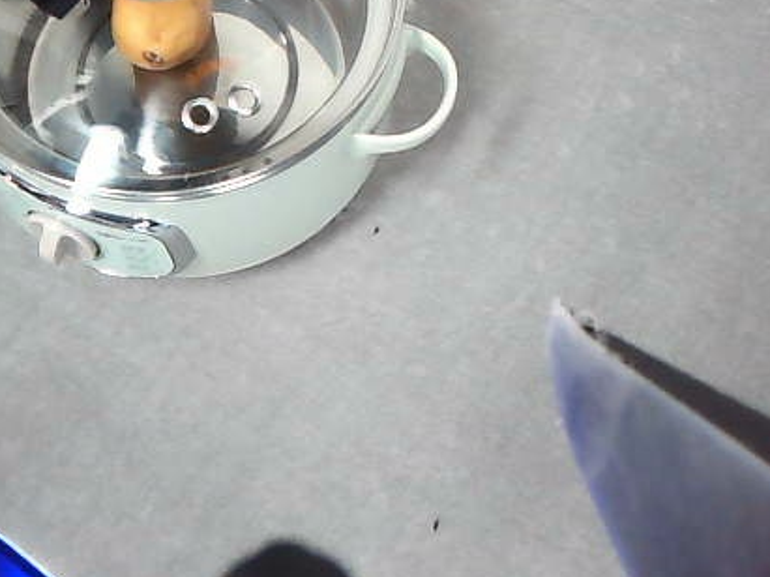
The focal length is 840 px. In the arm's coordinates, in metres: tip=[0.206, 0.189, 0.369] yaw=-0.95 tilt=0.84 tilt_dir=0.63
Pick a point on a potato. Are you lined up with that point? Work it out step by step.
Potato: at (163, 23)
Where the gripper would land, going straight down: (273, 515)
Error right in the picture ≈ -0.059 m
Error up in the picture ≈ 0.228 m
Picture right, in the arm's axes = (cos(yaw), sin(yaw)) = (cos(-0.95), sin(-0.95)) = (0.582, -0.813)
Picture up, in the arm's axes = (-sin(yaw), cos(yaw)) = (0.813, 0.582)
Move = error right * picture right + error up * picture up = -0.059 * (0.582, -0.813) + 0.228 * (0.813, 0.582) = (0.151, 0.181) m
Target = tip + move = (0.206, 0.189) + (0.151, 0.181) = (0.357, 0.370) m
Distance to move = sqrt(0.151^2 + 0.181^2) = 0.236 m
Lined up (within 0.02 m)? 0.236 >= 0.02, so no
